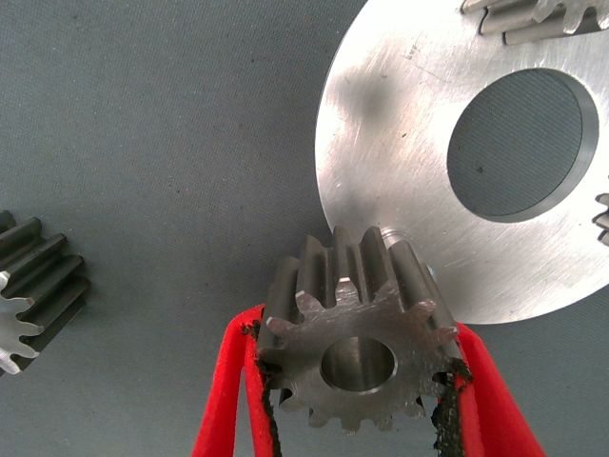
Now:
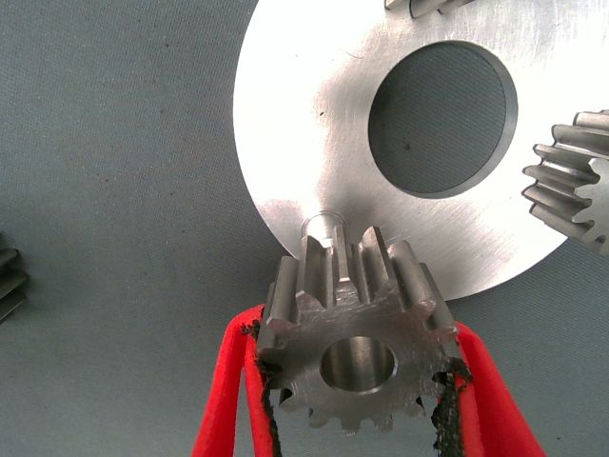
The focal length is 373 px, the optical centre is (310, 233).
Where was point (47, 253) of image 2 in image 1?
[110, 261]
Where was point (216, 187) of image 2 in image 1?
[287, 202]
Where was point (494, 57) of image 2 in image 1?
[580, 86]
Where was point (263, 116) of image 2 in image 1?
[344, 135]
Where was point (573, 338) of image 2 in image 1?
out of view
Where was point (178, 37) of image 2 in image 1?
[265, 53]
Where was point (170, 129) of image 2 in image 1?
[247, 144]
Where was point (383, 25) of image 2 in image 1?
[475, 50]
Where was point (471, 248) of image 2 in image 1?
[536, 272]
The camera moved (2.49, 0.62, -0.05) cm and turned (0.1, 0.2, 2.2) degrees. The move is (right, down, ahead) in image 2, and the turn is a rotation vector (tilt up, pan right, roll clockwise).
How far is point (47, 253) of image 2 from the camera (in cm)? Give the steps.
Match in image 1: (110, 261)
Lens distortion: small
Without the rotation = (110, 261) rotated by (-0.1, -0.2, -2.2) degrees = (110, 269)
Shift in x = 110 − 47 = 63 px
Pixels from centre = 110 − 310 = -200 px
Depth = (focal length × move right − pixels from centre × move ahead) / shift = (373 × 2.49 − (-200) × (-0.05)) / 63 = (928.77 − 10) / 63 = 918.77 / 63 = 14.6 cm
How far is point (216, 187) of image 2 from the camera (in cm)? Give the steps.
Match in image 1: (287, 202)
Lens distortion: small
Without the rotation = (287, 202) rotated by (-0.1, -0.2, -2.2) degrees = (285, 204)
Shift in x = 285 − 216 = 69 px
Pixels from centre = 285 − 310 = -25 px
Depth = (focal length × move right − pixels from centre × move ahead) / shift = (373 × 2.49 − (-25) × (-0.05)) / 69 = (928.77 − 1.25) / 69 = 927.52 / 69 = 13.4 cm
